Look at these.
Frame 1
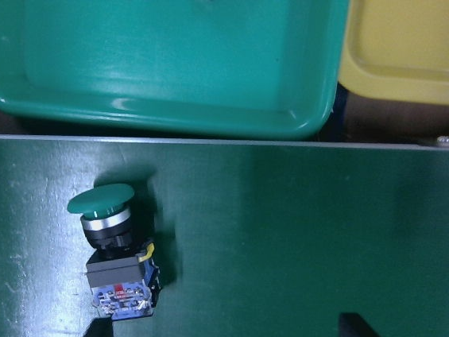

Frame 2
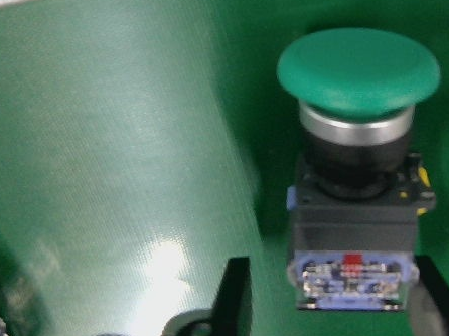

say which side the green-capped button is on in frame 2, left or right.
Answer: Right
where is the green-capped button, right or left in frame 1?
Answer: Left
